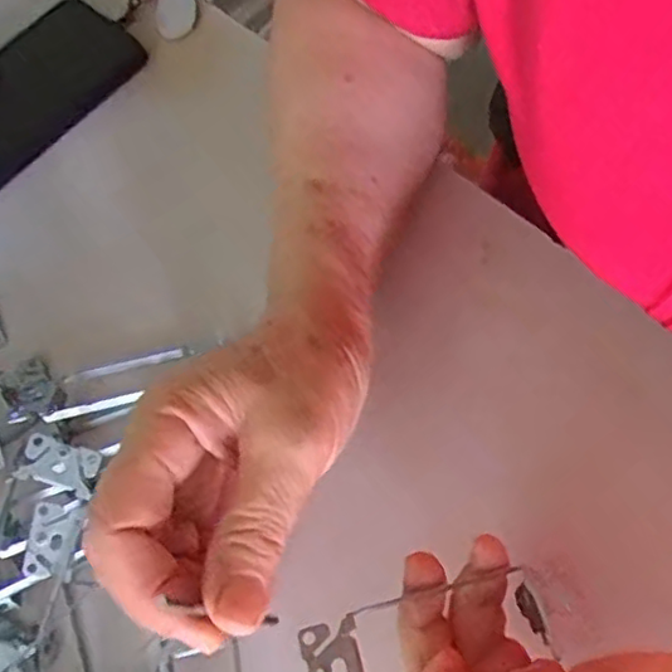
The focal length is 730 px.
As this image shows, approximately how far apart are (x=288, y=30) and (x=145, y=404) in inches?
9.08

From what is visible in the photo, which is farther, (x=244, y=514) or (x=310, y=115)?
(x=310, y=115)

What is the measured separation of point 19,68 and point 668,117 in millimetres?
434

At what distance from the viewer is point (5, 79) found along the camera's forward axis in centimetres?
50.4

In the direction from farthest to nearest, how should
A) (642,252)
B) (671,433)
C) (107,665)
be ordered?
(671,433)
(107,665)
(642,252)

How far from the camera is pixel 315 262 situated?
0.301 m

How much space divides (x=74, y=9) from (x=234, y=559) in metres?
0.425

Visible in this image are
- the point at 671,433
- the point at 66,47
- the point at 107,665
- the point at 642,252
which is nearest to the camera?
the point at 642,252

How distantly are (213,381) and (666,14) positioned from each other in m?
0.192

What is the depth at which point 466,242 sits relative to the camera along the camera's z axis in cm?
38.8

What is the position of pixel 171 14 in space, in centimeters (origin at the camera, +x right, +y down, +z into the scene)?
(-10.8, -21.3, 49.3)

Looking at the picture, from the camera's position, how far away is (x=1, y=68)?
0.496 meters

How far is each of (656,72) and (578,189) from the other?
5.3 centimetres

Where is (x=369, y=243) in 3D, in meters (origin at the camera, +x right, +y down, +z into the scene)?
(0.016, -0.043, 0.341)

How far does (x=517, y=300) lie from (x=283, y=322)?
157mm

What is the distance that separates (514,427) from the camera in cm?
37.3

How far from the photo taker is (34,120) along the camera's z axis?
0.535m

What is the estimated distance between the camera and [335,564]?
1.156 feet

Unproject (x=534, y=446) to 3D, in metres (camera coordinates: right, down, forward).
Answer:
(0.103, 0.057, 0.370)

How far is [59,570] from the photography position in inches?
13.23

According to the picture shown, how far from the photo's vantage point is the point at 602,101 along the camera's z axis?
0.809ft

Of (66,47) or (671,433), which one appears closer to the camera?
(671,433)
